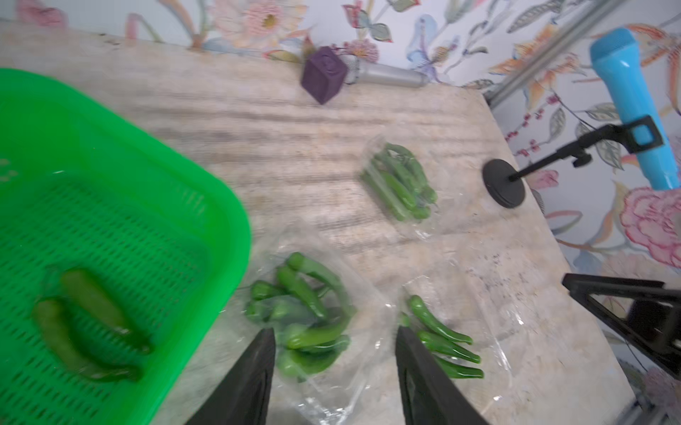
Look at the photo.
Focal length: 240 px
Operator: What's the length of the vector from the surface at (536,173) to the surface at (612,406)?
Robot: 465 mm
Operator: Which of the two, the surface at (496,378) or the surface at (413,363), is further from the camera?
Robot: the surface at (496,378)
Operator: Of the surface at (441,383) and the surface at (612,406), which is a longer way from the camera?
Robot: the surface at (612,406)
